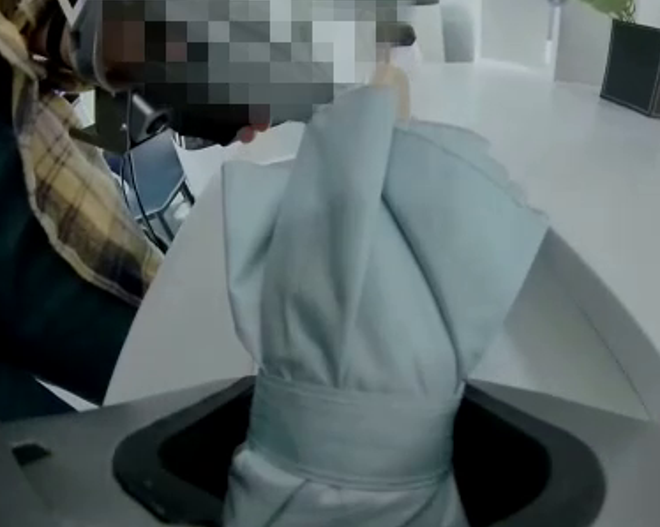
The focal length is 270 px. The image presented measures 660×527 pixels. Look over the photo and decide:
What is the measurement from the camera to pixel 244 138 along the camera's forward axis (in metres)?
0.165

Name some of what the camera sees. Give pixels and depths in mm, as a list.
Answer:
- folded grey umbrella [364, 228]: 68 mm

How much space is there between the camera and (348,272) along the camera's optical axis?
0.068 m

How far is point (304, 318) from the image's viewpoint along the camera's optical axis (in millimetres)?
72

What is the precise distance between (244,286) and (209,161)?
1.149m

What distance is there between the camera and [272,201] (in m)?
0.086

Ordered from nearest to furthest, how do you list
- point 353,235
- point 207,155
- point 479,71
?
point 353,235, point 479,71, point 207,155

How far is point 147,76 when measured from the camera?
11.5 centimetres

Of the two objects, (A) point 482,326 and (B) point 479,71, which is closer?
(A) point 482,326

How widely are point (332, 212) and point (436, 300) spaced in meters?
0.038

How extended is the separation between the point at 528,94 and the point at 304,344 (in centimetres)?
39.5

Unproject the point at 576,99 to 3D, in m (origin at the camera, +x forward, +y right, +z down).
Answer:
(0.222, 0.315, -0.209)

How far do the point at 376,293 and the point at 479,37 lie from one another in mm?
771

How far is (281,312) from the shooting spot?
2.98 inches

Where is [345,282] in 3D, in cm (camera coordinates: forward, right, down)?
(6.8, 0.4, 0.5)

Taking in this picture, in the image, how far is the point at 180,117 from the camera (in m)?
0.153

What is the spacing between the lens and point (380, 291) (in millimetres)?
68

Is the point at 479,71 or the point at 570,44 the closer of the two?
the point at 570,44
